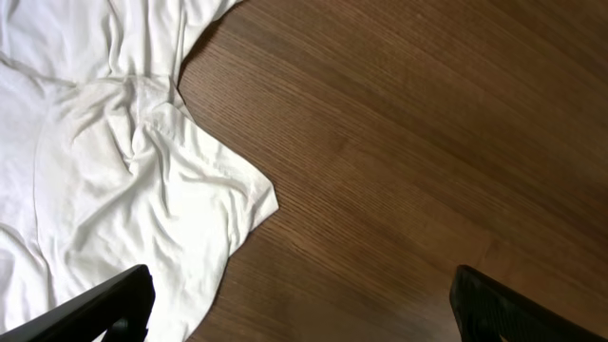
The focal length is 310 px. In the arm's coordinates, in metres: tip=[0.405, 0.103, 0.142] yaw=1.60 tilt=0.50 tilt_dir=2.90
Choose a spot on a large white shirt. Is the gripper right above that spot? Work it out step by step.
Large white shirt: pixel (129, 193)
Spot straight below the gripper: (274, 217)
Gap right in the image ~ -0.102 m
Gap up in the image ~ 0.020 m
Image right, in the arm's axes = (cos(yaw), sin(yaw)) = (cos(1.60), sin(1.60)) = (-0.029, 1.000)
Image up, in the arm's axes = (-sin(yaw), cos(yaw)) = (-1.000, -0.029)
Move = gap right * image right + gap up * image up = -0.102 * (-0.029, 1.000) + 0.020 * (-1.000, -0.029) = (-0.017, -0.103) m
New position = tip + move = (0.405, 0.103) + (-0.017, -0.103) = (0.388, 0.000) m
Distance to move = sqrt((-0.017)**2 + (-0.103)**2) = 0.104 m
Lined up (within 0.02 m)? 0.104 >= 0.02, so no
